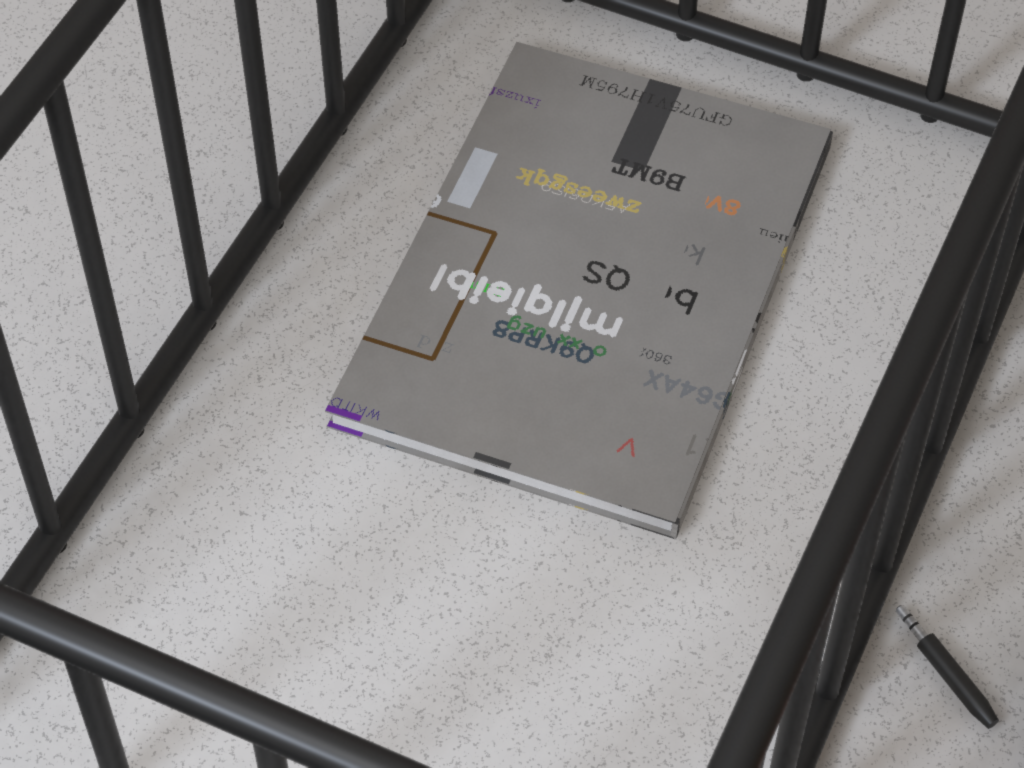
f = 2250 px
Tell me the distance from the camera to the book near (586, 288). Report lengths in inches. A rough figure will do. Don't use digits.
thirty-one inches

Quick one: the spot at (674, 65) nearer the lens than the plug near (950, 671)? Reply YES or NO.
NO

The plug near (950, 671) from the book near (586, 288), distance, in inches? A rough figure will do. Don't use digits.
seven inches

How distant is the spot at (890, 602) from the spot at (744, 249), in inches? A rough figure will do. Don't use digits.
six inches

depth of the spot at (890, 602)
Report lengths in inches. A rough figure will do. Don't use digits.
twenty-nine inches

